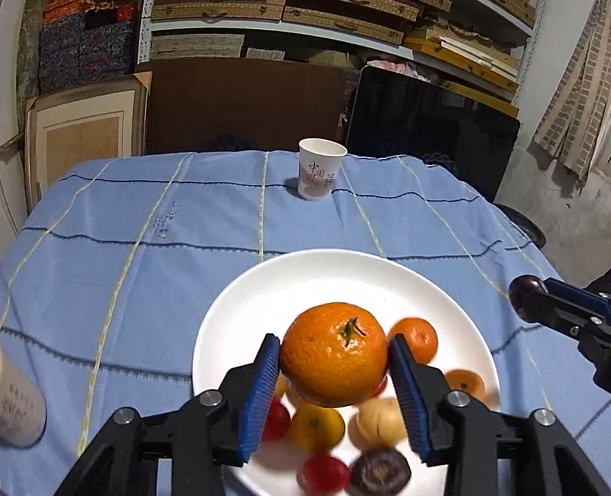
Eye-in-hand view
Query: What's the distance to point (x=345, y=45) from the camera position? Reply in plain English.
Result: Measured from the camera, point (x=345, y=45) is 112.4 cm away.
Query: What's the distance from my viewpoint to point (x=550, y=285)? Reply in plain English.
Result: From the viewpoint of this photo, point (x=550, y=285) is 14.9 cm away.
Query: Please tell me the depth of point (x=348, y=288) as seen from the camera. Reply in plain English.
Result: From the viewpoint of this photo, point (x=348, y=288) is 30.0 cm away.
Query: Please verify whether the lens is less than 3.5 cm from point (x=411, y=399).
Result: nope
